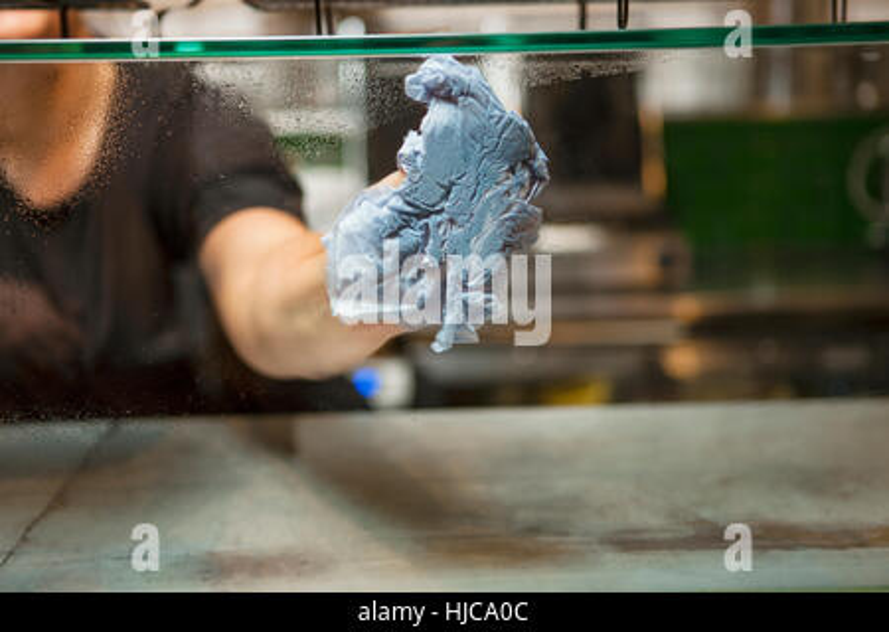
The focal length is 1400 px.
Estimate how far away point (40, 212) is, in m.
1.113
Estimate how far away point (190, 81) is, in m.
1.070
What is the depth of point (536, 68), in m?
1.060
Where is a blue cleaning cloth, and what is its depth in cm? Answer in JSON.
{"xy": [443, 206], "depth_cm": 106.0}
